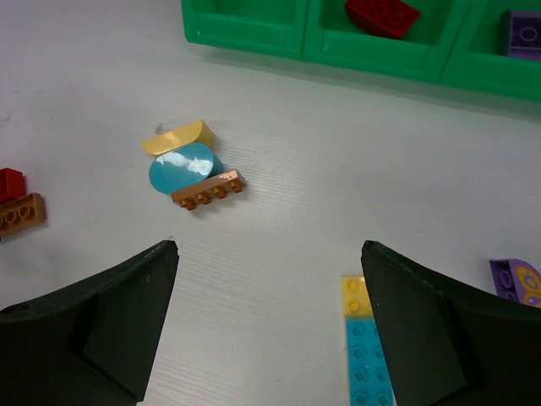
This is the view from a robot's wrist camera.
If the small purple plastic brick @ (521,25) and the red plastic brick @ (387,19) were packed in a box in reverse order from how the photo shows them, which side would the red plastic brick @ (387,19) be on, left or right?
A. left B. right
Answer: B
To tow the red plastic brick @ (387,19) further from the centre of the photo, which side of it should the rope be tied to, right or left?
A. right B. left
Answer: A
